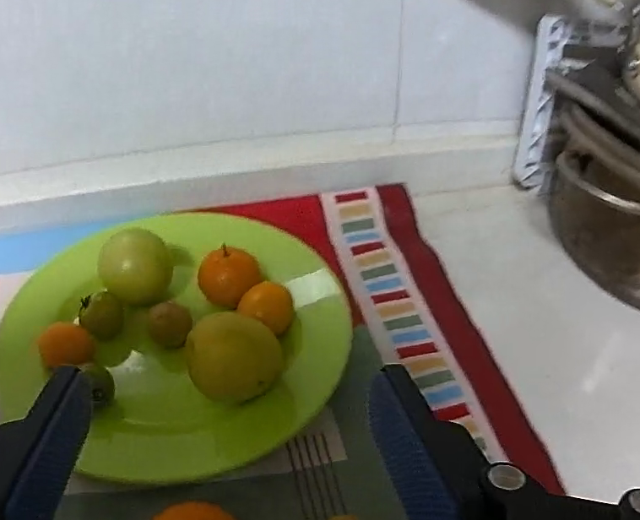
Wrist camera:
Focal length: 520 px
Give the depth of the spot at 210,230 relative to the camera.
1: 289.9 centimeters 2: 37.8 centimeters 3: 74.5 centimeters 4: 146.9 centimeters
Answer: 2
Give the depth of the spot at 183,97 relative to the camera.
1: 36.6 centimeters 2: 9.6 centimeters 3: 18.7 centimeters
Answer: 1
Give the depth of the spot at 126,316 relative to the camera.
1: 32.0 centimeters 2: 21.6 centimeters 3: 70.7 centimeters 4: 47.6 centimeters
Answer: 1
Give the depth of the spot at 511,129 relative to the camera.
1: 23.3 centimeters 2: 46.2 centimeters
Answer: 2
Give the depth of the spot at 287,327 relative to the camera.
1: 148.5 centimeters 2: 31.4 centimeters 3: 68.3 centimeters
Answer: 2
